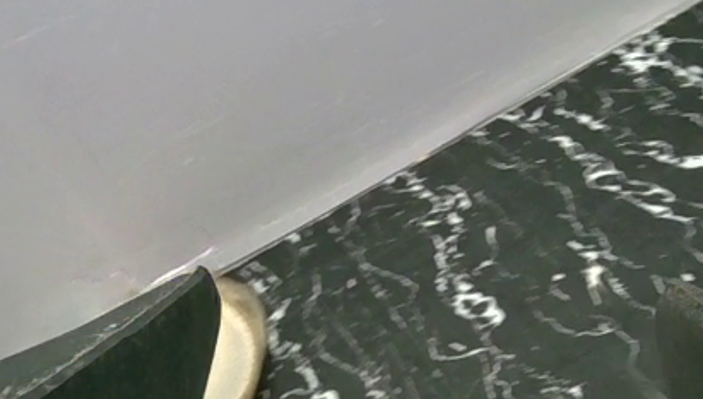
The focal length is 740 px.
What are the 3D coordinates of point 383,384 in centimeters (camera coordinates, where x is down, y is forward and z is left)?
(12.7, 50.7, -2.4)

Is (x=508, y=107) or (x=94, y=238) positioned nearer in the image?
(x=94, y=238)

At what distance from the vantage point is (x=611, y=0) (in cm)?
71.0

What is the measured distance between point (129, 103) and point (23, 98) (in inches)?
2.77

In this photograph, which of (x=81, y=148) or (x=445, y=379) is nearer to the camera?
(x=445, y=379)

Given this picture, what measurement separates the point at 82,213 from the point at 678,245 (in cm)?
45.4

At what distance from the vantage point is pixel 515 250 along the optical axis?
0.557m

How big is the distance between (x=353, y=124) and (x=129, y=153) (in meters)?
0.187

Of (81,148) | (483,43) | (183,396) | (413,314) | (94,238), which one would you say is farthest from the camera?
(483,43)

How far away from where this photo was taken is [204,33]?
574 millimetres

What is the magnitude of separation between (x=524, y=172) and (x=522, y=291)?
0.132 meters

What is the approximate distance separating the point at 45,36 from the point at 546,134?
40.1cm

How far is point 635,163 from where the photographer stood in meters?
0.584

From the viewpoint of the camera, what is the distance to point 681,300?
0.129 meters

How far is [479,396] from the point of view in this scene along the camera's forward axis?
1.560ft

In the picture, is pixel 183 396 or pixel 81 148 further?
pixel 81 148

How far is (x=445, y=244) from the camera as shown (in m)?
0.587

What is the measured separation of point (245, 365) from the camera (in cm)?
53.9

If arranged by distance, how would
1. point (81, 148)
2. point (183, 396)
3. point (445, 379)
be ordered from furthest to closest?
1. point (81, 148)
2. point (445, 379)
3. point (183, 396)

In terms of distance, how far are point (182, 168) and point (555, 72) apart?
357 mm

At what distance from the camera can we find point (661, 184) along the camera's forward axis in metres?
0.557

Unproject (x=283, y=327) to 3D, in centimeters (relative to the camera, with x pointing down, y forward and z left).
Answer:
(9.8, 57.6, 5.0)

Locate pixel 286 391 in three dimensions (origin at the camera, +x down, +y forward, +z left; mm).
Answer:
(136, 532, 44)
